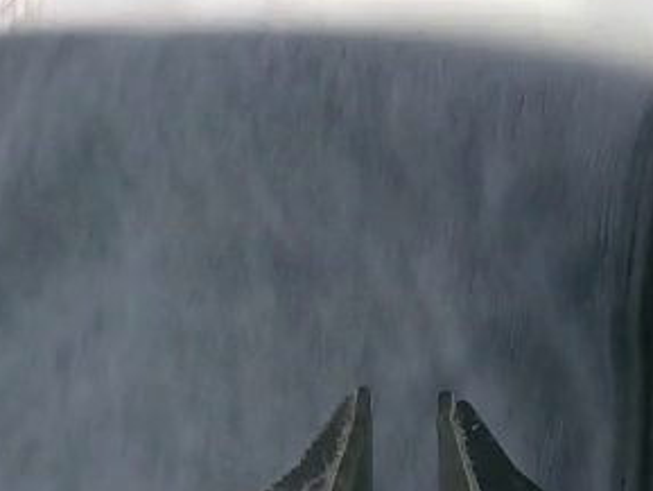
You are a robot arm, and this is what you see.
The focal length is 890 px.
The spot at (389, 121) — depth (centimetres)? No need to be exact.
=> The spot at (389, 121) sits about 19cm away.
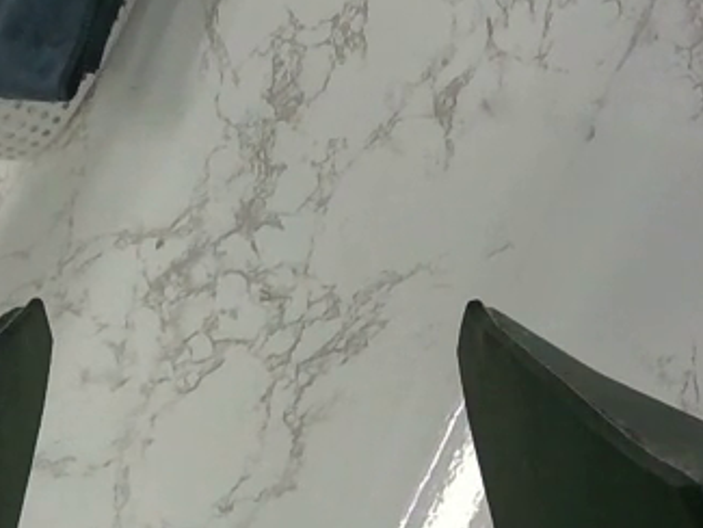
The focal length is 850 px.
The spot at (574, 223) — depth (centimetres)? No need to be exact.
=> The spot at (574, 223) sits about 38cm away.
